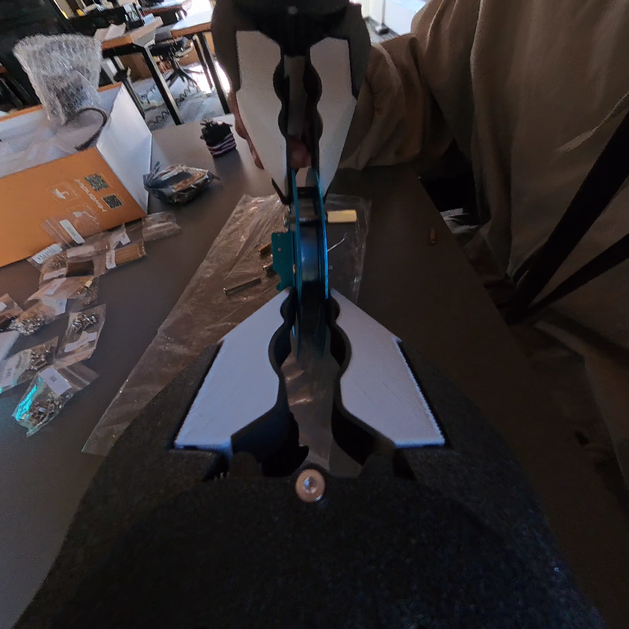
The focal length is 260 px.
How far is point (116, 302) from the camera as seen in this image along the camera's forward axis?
0.893 feet

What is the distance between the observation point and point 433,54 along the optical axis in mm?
277

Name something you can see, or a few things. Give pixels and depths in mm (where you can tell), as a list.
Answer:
- clear plastic bag (211, 299)
- blue disc assembly (308, 252): 125 mm
- grey table (142, 299): 269 mm

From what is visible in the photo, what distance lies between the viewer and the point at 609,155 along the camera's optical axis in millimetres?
119

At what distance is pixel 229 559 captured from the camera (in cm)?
4.2

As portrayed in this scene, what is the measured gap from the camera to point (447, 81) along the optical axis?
0.916ft

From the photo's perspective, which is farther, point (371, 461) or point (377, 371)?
point (377, 371)

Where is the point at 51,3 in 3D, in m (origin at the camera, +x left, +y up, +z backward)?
(1.293, 1.532, -1.299)

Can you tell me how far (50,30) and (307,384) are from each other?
235.9 centimetres

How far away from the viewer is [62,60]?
1.366ft

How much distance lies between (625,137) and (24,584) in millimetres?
382

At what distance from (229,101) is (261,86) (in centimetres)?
6.0

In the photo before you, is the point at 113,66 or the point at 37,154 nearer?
the point at 37,154

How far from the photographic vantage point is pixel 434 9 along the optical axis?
273 millimetres

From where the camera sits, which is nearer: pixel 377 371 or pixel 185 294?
pixel 377 371

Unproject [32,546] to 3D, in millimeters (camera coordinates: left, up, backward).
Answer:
(170, -140, -159)

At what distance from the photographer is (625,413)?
171 mm

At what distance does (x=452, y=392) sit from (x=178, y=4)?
170.36 inches
